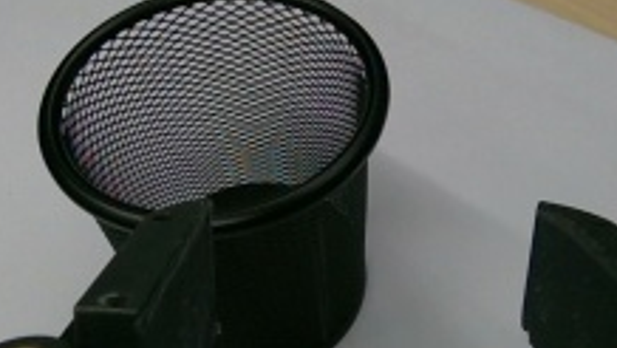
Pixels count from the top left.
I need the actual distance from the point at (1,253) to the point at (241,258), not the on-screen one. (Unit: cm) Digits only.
14.7
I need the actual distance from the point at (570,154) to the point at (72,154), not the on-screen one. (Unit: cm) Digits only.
20.7
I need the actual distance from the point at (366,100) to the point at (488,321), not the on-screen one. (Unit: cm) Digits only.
11.0
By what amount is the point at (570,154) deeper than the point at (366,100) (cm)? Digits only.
11.2
